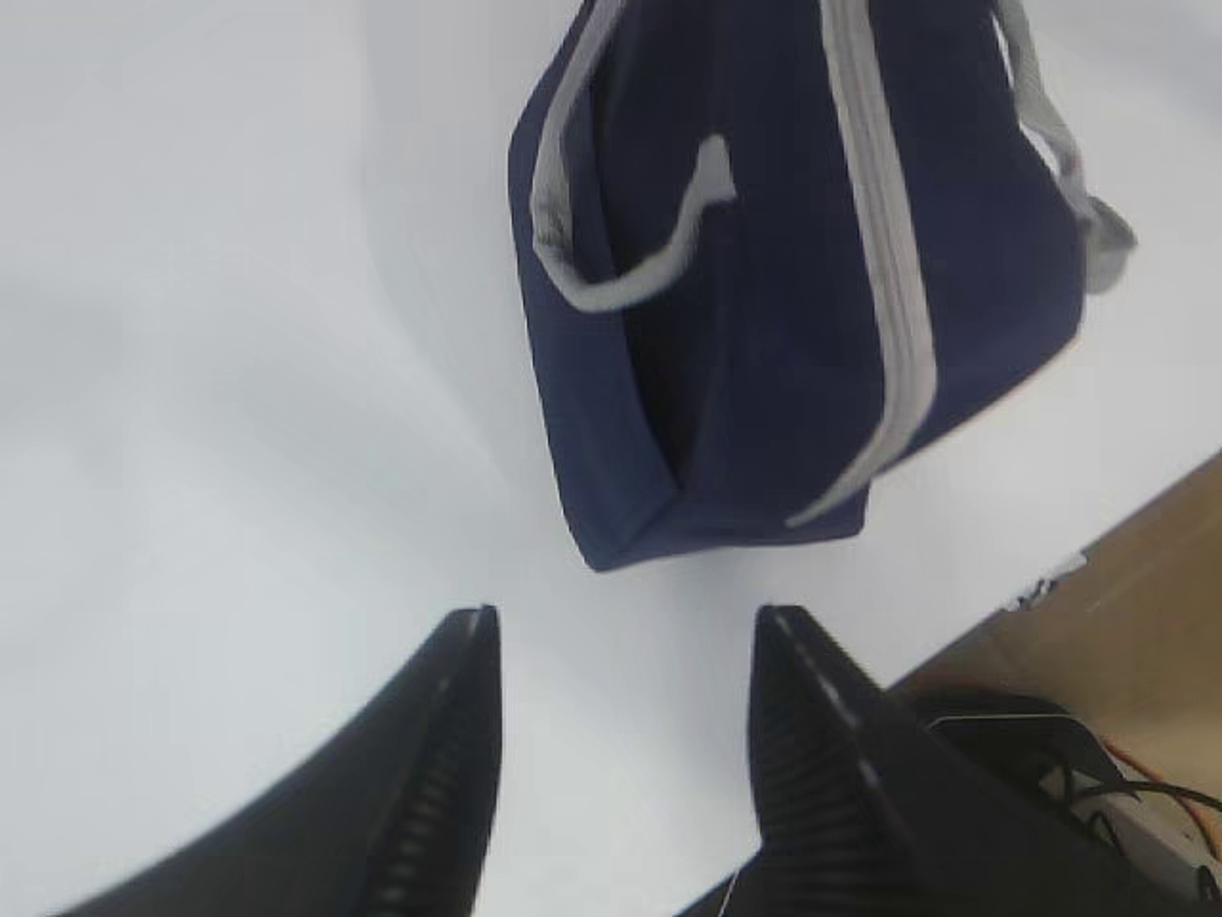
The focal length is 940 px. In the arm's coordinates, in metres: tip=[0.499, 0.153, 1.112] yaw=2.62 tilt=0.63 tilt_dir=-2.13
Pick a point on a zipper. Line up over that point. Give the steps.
Zipper: pixel (871, 153)
Where the gripper would land: (597, 676)
Gap right in the picture: about 0.070 m
Gap up in the picture: about 0.138 m
Picture right, in the arm's axes = (cos(yaw), sin(yaw)) = (cos(2.62), sin(2.62)) = (-0.867, 0.498)
Picture up, in the arm's axes = (-sin(yaw), cos(yaw)) = (-0.498, -0.867)
Move = gap right * picture right + gap up * picture up = 0.070 * (-0.867, 0.498) + 0.138 * (-0.498, -0.867) = (-0.129, -0.085) m
Target = tip + move = (0.499, 0.153) + (-0.129, -0.085) = (0.370, 0.068) m
Distance to move = sqrt((-0.129)^2 + (-0.085)^2) = 0.154 m
Lined up already (within 0.02 m)? 0.154 >= 0.02, so no
